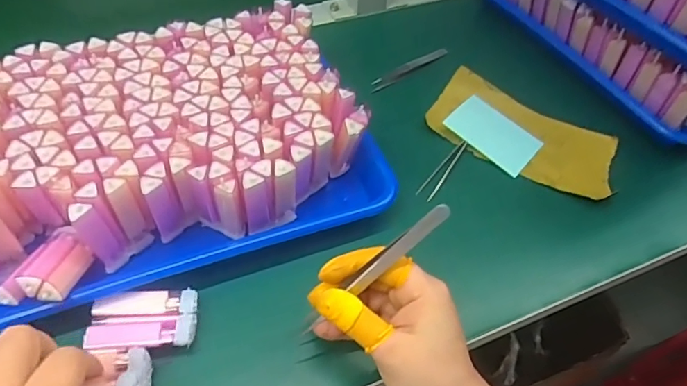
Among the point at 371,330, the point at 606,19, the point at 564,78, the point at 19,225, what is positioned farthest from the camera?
the point at 564,78

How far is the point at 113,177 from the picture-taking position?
1.101 ft

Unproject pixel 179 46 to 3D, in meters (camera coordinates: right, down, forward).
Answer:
(-0.141, -0.125, 0.425)

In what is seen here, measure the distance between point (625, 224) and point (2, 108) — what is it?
1.652ft

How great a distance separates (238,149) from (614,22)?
370 mm

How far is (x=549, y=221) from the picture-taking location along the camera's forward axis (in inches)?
16.54

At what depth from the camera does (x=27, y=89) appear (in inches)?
15.03

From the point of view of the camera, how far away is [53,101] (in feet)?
1.237

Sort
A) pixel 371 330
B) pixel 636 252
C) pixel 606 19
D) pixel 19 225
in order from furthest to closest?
1. pixel 606 19
2. pixel 636 252
3. pixel 19 225
4. pixel 371 330

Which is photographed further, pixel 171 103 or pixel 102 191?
pixel 171 103

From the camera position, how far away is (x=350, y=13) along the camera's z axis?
1.922 ft

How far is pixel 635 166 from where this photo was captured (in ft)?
1.455

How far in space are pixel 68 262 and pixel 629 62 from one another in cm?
50.6

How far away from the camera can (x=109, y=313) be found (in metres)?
0.334

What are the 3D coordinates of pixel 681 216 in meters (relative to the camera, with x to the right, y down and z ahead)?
(0.289, 0.020, 0.423)

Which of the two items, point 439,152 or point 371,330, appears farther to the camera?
point 439,152

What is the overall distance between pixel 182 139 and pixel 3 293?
0.150 metres

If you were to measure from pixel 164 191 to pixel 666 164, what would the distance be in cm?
42.9

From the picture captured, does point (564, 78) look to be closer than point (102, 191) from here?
No

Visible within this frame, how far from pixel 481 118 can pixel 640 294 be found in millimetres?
966

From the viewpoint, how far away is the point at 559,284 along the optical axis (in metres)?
0.386

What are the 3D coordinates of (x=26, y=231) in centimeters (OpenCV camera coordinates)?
(-23.6, 2.9, 36.8)

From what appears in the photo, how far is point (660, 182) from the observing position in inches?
17.22
